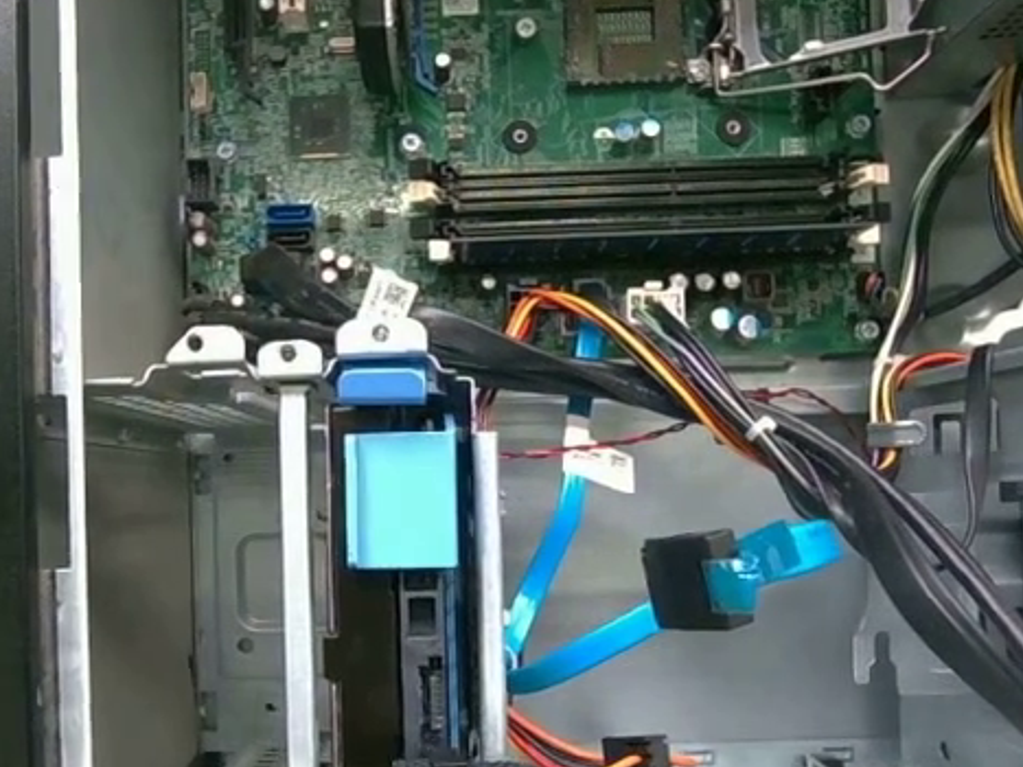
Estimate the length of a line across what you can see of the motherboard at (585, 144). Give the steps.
True span ~ 24.3 cm
Opposite edges: (187, 144), (877, 144)
Span in pixels = 877 - 187 = 690 px
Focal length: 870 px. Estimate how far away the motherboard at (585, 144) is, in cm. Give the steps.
Depth = focal length * true span / span in pixels = 870 * 24.3 / 690 = 30.6 cm
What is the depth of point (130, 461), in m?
0.257
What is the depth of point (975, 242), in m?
0.307
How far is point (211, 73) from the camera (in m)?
0.311
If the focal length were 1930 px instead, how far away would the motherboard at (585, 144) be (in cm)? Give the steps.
Depth = focal length * true span / span in pixels = 1930 * 24.3 / 690 = 68.0 cm
